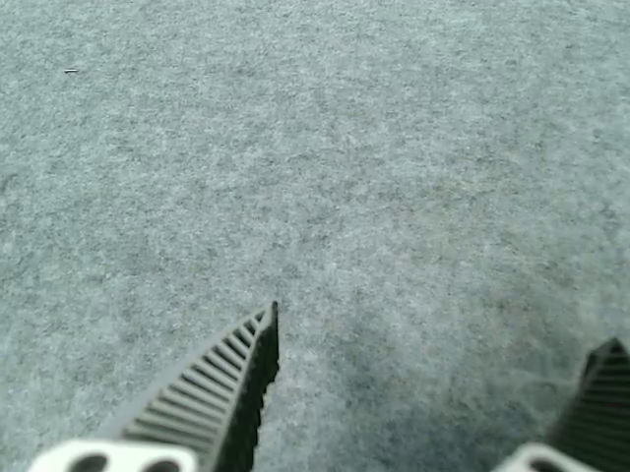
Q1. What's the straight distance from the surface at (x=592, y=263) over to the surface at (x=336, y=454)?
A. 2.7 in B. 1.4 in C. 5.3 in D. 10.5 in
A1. C.

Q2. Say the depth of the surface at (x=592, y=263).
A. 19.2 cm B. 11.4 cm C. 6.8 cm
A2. A.

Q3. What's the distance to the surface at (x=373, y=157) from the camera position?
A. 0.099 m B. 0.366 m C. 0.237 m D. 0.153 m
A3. C.

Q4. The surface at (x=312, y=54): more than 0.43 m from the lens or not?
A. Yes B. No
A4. B.

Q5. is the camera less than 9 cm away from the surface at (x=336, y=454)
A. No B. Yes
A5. A.

